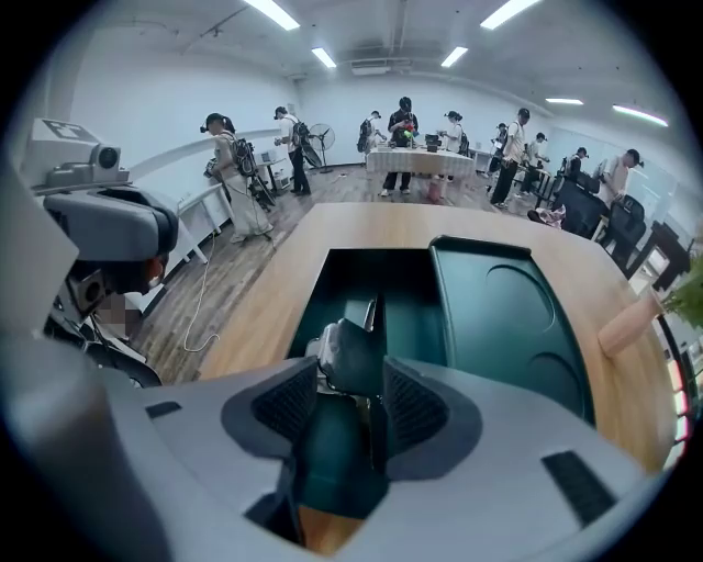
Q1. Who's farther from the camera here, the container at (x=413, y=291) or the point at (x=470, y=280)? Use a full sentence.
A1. Measured from the camera, the farther of the container at (x=413, y=291) and the point at (x=470, y=280) is the container at (x=413, y=291).

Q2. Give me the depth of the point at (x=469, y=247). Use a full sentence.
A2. Measured from the camera, the point at (x=469, y=247) is 16.6 cm away.

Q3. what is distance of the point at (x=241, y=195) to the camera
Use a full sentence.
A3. The depth of the point at (x=241, y=195) is 165.3 cm.

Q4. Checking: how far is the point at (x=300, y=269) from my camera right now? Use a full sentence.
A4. Judging by eye, the point at (x=300, y=269) is 27.3 cm from the camera.

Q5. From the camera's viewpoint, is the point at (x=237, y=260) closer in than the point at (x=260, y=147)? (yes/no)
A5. Yes.

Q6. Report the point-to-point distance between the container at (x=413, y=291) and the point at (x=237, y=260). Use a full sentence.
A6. The distance of the container at (x=413, y=291) from the point at (x=237, y=260) is about 196.7 cm.

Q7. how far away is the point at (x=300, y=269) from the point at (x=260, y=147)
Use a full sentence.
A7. The 3D distance between the point at (x=260, y=147) and the point at (x=300, y=269) comes to 424.2 cm.

